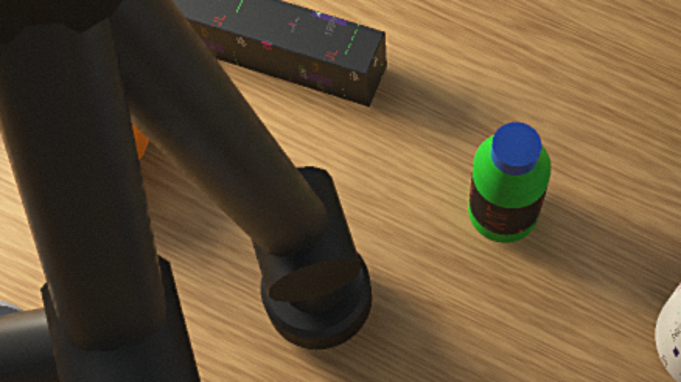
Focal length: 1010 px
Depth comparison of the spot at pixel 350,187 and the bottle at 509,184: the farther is the spot at pixel 350,187.
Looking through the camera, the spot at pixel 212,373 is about 65.9 cm away.
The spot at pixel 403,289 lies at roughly 67.2 cm from the camera.
